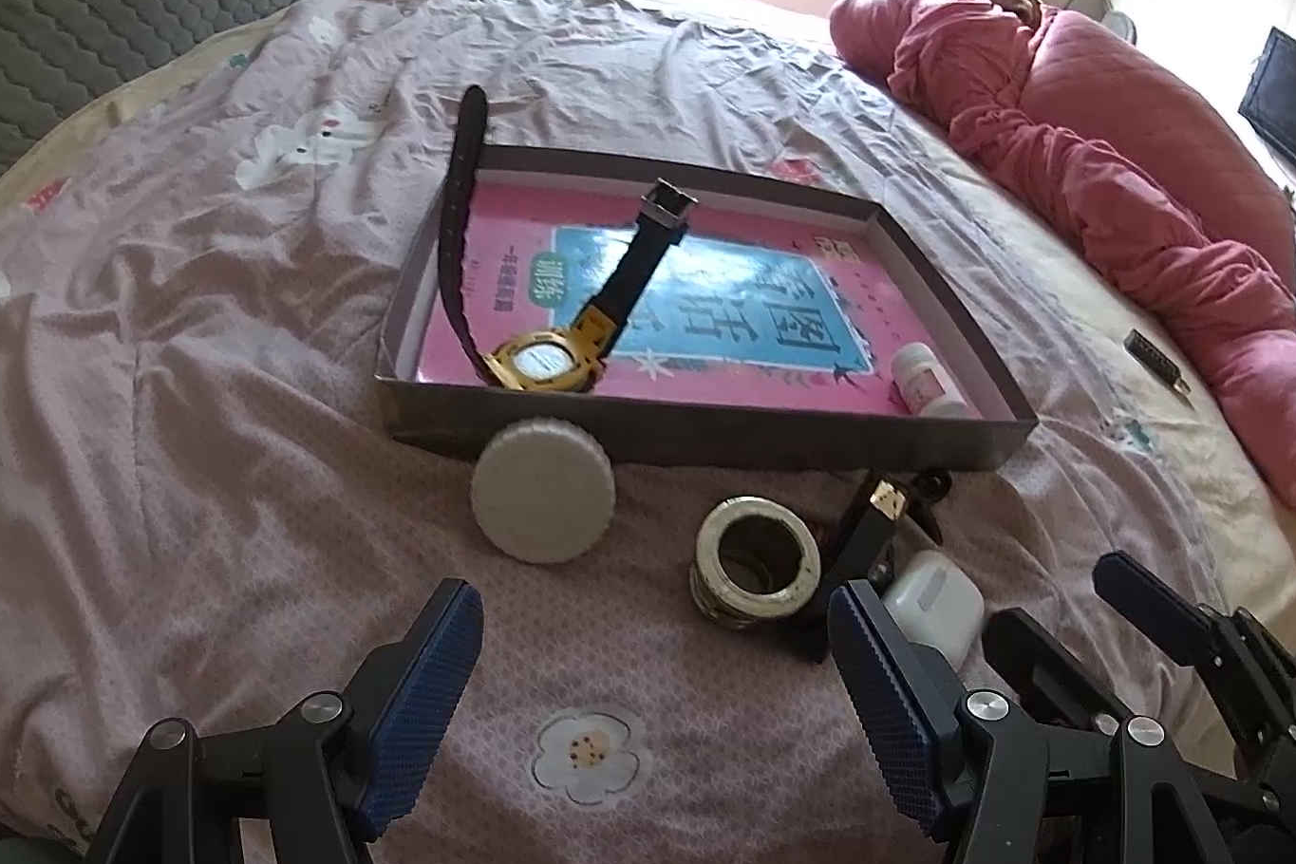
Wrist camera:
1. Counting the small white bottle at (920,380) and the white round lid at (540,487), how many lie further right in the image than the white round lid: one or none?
one
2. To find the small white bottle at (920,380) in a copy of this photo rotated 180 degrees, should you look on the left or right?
left
